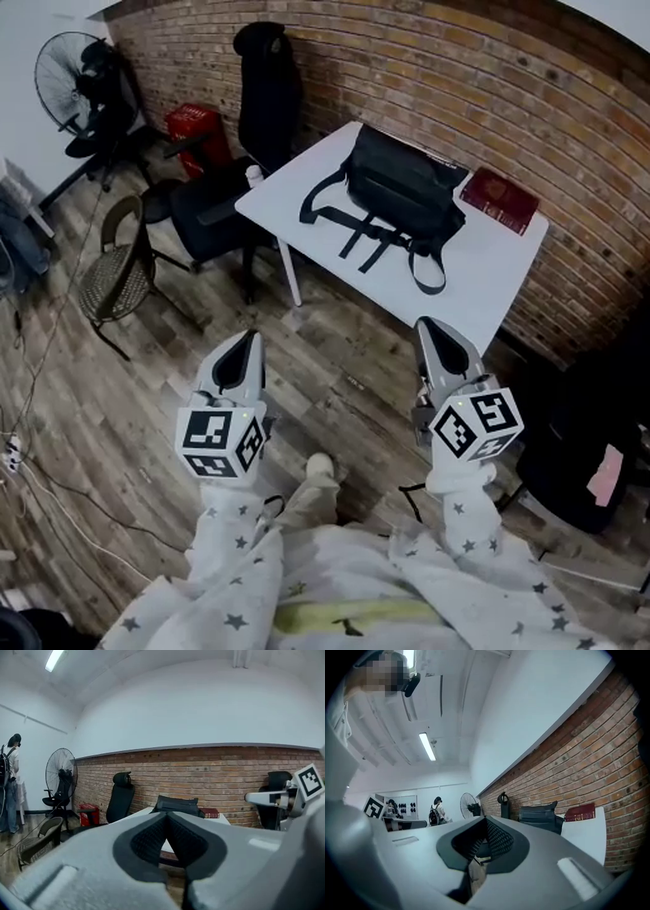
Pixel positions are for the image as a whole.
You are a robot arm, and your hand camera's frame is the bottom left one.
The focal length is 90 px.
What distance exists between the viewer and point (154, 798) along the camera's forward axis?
108.6 centimetres

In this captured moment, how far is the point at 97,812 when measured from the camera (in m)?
1.443

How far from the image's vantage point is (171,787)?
3.352 ft

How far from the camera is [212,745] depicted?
79.8cm

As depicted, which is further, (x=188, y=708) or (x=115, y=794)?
(x=115, y=794)

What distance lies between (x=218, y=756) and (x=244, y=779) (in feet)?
1.164

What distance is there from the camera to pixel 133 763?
1213mm

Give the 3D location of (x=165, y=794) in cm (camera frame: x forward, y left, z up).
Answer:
(104.2, -2.7, -17.0)

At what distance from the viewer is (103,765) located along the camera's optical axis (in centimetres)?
145.5

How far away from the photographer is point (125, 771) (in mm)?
1261

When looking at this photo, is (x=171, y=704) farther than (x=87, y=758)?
No

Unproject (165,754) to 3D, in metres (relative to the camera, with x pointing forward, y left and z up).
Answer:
(1.058, -0.035, 0.292)

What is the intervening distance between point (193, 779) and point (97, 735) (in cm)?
171.6

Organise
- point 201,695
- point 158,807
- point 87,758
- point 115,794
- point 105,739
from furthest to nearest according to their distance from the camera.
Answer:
point 87,758
point 105,739
point 115,794
point 201,695
point 158,807

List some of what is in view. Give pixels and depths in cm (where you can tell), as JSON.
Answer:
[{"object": "bag", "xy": [177, 805], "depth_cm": 64.3}, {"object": "person", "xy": [9, 785]}]

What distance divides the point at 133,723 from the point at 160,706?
1.315 ft

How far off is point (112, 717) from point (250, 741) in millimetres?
1887

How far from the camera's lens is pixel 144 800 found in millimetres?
1135
